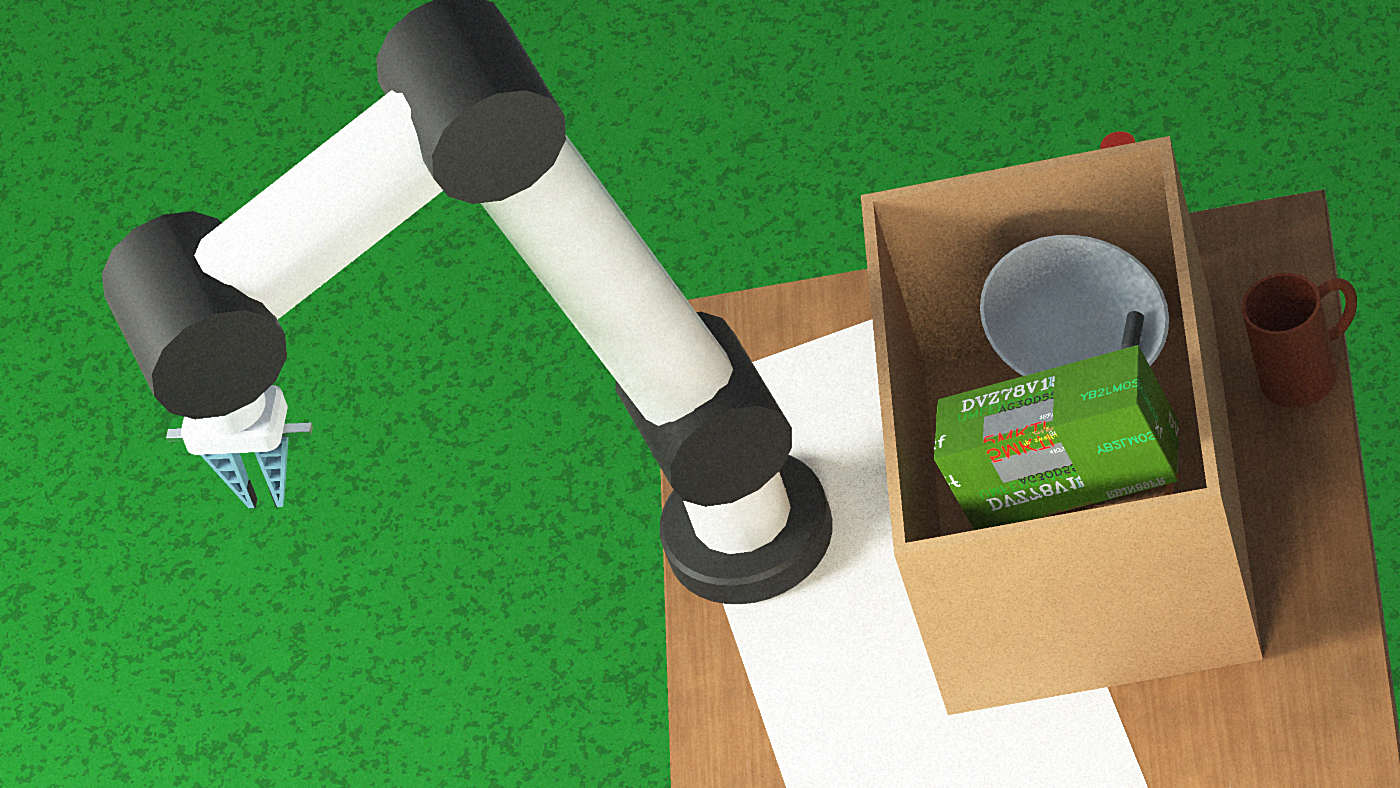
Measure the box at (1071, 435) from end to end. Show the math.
Physical size ≈ 18.9 cm
Opposite edges: (942, 471), (1172, 409)
Apparent size = √((1172 - 942)² + (471 - 409)²) = 238 px
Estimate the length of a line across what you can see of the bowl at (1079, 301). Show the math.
Physical size ≈ 15.2 cm
Opposite edges: (980, 310), (1163, 295)
Apparent size = √((1163 - 980)² + (310 - 295)²) = 184 px
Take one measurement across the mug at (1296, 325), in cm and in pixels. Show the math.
Physical size ≈ 11.3 cm
Opposite edges: (1288, 407), (1302, 276)
Apparent size = √((1302 - 1288)² + (407 - 276)²) = 132 px
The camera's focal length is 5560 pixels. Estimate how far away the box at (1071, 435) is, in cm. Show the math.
Depth = focal length × physical size / apparent size = 5560 × 18.9 / 238 = 441.5 cm
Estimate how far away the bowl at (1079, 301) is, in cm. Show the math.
Depth = focal length × physical size / apparent size = 5560 × 15.2 / 184 = 459.3 cm
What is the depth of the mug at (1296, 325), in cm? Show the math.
Depth = focal length × physical size / apparent size = 5560 × 11.3 / 132 = 476.0 cm
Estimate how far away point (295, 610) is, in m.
5.990
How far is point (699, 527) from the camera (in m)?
4.637
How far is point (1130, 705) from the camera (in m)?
4.497
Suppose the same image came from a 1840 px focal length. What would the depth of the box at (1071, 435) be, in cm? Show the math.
Depth = focal length × physical size / apparent size = 1840 × 18.9 / 238 = 146.1 cm
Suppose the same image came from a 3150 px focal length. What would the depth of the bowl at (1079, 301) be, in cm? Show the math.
Depth = focal length × physical size / apparent size = 3150 × 15.2 / 184 = 260.2 cm
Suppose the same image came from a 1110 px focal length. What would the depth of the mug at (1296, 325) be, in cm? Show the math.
Depth = focal length × physical size / apparent size = 1110 × 11.3 / 132 = 95.0 cm
